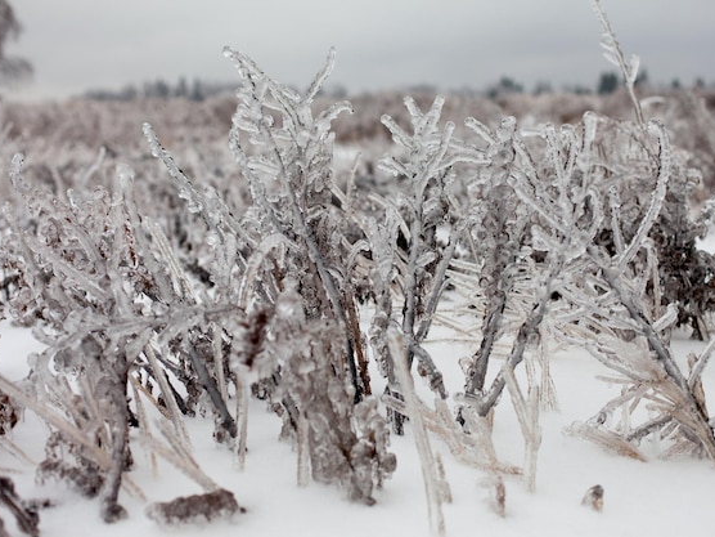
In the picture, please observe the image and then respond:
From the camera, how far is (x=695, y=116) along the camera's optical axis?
5262mm

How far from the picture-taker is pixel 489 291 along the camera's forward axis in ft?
3.50

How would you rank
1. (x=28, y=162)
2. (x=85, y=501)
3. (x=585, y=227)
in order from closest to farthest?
(x=85, y=501)
(x=585, y=227)
(x=28, y=162)

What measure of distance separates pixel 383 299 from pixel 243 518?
1.21ft

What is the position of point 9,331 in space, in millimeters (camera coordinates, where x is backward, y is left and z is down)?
(-1910, 959, 174)

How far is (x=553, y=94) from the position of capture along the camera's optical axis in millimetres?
20098

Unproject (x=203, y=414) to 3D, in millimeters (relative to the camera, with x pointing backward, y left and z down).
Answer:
(-1197, 266, 252)

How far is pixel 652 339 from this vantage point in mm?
1008

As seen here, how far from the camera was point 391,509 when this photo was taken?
89cm

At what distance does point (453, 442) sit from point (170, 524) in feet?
1.32

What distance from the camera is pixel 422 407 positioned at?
3.38 feet

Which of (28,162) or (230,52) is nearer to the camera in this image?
(230,52)

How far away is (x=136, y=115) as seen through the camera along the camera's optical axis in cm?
1437

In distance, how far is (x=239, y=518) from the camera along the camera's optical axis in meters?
0.87

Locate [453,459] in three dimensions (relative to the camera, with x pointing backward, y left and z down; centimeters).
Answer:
(-102, -14, 28)

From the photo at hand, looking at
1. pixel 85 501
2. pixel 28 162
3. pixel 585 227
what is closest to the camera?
pixel 85 501

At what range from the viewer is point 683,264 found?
1768 millimetres

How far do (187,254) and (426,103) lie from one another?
12884 mm

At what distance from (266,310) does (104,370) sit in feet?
0.88

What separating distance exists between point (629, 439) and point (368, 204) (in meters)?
2.28

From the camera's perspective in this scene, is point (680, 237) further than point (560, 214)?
Yes

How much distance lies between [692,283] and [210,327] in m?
1.23
